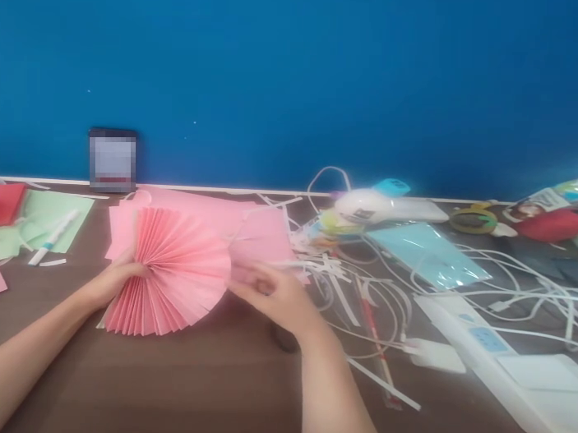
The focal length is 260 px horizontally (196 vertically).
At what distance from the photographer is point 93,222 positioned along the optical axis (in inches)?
13.97

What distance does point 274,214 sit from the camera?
56.8 cm

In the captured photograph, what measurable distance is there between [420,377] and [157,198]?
486mm

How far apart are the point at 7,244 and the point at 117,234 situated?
16.3cm

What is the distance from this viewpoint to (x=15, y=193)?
29.4cm

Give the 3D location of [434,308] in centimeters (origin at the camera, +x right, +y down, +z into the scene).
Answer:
(18.8, 17.7, 53.2)

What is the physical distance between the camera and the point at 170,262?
307 mm

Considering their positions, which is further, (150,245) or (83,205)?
(83,205)

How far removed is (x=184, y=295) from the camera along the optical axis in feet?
1.037

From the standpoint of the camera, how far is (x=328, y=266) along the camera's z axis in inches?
20.45

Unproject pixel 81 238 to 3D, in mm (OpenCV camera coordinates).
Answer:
(-305, 50, 329)

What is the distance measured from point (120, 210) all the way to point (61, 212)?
0.102 metres

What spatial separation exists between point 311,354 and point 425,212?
1.749 ft

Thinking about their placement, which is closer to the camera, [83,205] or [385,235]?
[83,205]

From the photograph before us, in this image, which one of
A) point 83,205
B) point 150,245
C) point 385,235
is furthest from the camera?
point 385,235

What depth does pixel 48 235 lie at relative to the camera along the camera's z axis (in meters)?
0.294

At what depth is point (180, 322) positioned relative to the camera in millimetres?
290

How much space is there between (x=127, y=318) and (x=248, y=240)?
0.263 meters

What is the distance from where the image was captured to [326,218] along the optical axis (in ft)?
1.484

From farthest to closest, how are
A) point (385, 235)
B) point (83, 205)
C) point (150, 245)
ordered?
point (385, 235), point (83, 205), point (150, 245)

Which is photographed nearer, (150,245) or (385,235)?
(150,245)

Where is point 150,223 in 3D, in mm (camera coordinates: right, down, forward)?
(-173, 16, 317)

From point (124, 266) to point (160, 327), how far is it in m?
0.101
